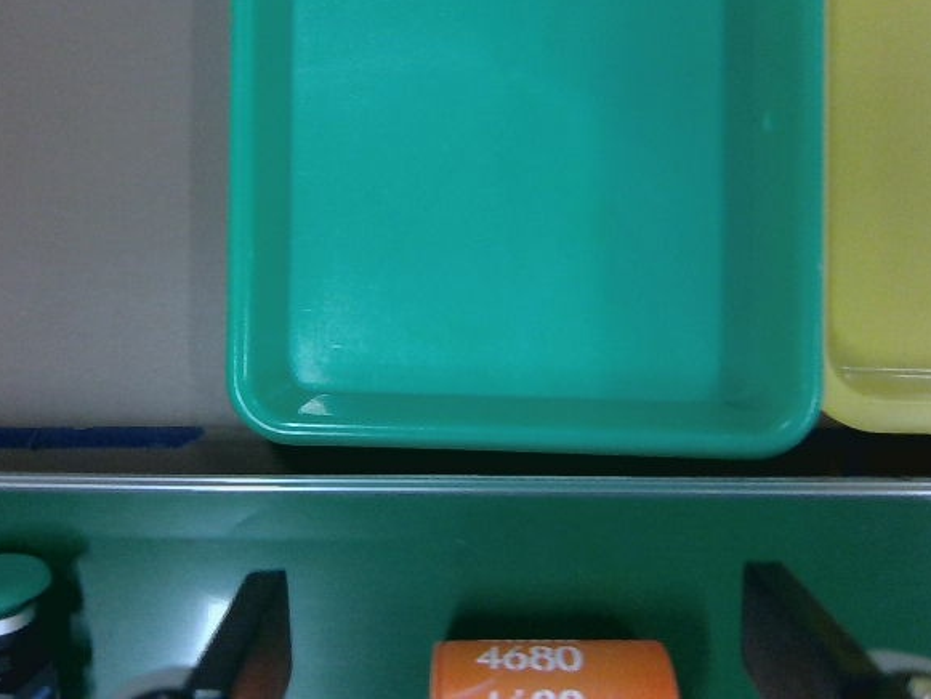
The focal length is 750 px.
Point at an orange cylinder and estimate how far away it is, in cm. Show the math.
Pixel: (468, 667)
Edge pixels: (431, 669), (672, 669)
Size in the image = 672 − 431 = 241 px
Physical size ≈ 8.0 cm
Depth = focal length × physical size / size in the image = 750 × 8.0 / 241 = 24.9 cm
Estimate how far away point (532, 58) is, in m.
0.338
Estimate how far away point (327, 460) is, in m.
0.342
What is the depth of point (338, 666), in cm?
27.9
